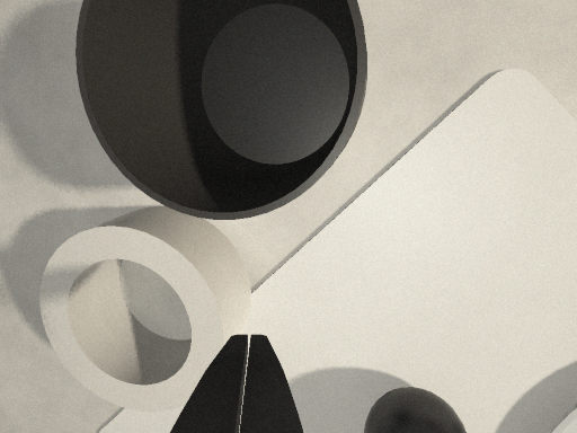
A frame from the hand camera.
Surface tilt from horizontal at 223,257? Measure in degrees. 90
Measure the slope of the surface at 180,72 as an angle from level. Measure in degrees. 80
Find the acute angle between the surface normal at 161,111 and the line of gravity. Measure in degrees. 84
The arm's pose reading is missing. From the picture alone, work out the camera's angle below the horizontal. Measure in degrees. 71
